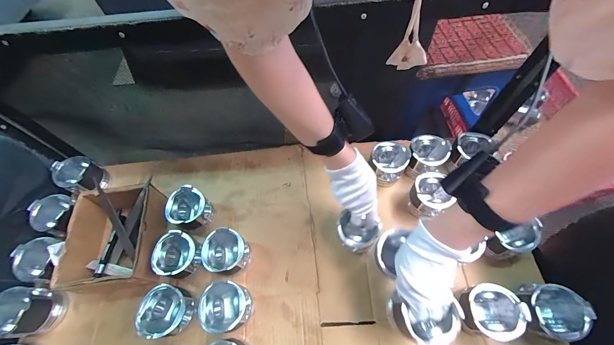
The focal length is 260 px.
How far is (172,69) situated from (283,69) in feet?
3.635

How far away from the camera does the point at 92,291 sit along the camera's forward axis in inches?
20.90

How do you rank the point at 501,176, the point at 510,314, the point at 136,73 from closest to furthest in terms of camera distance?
the point at 501,176
the point at 510,314
the point at 136,73

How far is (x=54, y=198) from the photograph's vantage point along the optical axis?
0.581 metres

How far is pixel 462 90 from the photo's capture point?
26.22 inches

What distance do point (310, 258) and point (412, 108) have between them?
425 millimetres

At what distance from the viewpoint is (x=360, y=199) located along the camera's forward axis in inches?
18.39

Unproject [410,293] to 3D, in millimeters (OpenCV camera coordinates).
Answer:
(142, 168, 365)

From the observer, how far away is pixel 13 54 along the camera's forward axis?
587 millimetres

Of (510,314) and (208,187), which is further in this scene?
(208,187)

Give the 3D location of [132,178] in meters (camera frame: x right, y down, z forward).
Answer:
(-0.442, 0.014, 0.671)

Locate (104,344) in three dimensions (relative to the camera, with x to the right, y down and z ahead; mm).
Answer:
(-378, 321, 493)

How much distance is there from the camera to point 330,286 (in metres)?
0.537

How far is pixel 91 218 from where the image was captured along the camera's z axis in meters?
0.539

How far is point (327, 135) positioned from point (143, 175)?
0.542 meters

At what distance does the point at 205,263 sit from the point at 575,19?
563 mm

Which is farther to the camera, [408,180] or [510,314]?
[408,180]

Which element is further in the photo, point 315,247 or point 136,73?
point 136,73

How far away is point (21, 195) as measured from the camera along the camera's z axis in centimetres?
55.8

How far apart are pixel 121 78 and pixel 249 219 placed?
3.771 ft

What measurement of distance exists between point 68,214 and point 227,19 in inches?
22.52

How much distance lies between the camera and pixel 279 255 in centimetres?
56.6

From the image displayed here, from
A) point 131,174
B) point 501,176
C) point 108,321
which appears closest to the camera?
point 501,176
